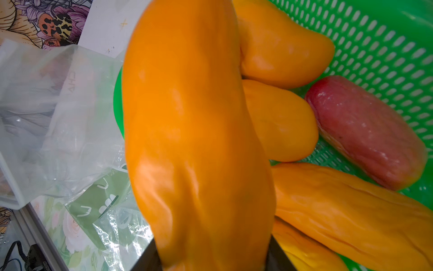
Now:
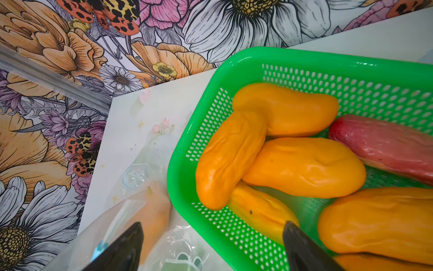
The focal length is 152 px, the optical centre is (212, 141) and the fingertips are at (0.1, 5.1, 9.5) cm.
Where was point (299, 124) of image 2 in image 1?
[278, 70]
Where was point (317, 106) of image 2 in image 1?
[306, 52]
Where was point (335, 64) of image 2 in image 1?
out of view
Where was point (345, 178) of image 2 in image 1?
[289, 143]
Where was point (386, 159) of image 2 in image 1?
[346, 138]
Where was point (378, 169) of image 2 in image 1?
[335, 149]
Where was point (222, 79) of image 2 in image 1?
out of view
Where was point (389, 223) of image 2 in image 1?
[306, 199]
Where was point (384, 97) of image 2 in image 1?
[382, 53]
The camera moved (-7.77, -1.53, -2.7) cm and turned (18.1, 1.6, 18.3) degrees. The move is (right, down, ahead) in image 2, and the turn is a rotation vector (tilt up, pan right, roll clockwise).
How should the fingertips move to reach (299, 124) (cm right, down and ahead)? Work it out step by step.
Same point in image 1: (278, 70)
Lens distortion: small
Without the rotation = (278, 70) rotated by (-18.1, -1.6, -18.3) degrees = (251, 108)
Parallax in x = 251 - 299 = -48 px
Pixels from centre = 251 - 212 = 39 px
Depth = (focal length * move right - pixels from centre * move ahead) / parallax = (152 * (-7.77) - 39 * (-2.7)) / (-48) = (-1181.04 - (-105.3)) / (-48) = -1075.74 / (-48) = 22.4 cm
Right of the camera ≈ 12.9 cm
Down from the camera ≈ -2.4 cm
Offset = (right, down, depth) - fingertips = (12.9, -2.4, 22.4) - (0.1, 5.1, 9.5) = (12.8, -7.5, 12.9) cm
Is that point where the fingertips would close? no
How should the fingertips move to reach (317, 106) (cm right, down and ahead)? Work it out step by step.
Same point in image 1: (306, 52)
Lens distortion: small
Without the rotation = (306, 52) rotated by (-18.1, -1.6, -18.3) degrees = (267, 88)
Parallax in x = 267 - 317 = -50 px
Pixels from centre = 267 - 212 = 55 px
Depth = (focal length * move right - pixels from centre * move ahead) / parallax = (152 * (-7.77) - 55 * (-2.7)) / (-50) = (-1181.04 - (-148.5)) / (-50) = -1032.54 / (-50) = 20.7 cm
Right of the camera ≈ 14.4 cm
Down from the camera ≈ -4.4 cm
Offset = (right, down, depth) - fingertips = (14.4, -4.4, 20.7) - (0.1, 5.1, 9.5) = (14.3, -9.5, 11.2) cm
Is that point where the fingertips would close? no
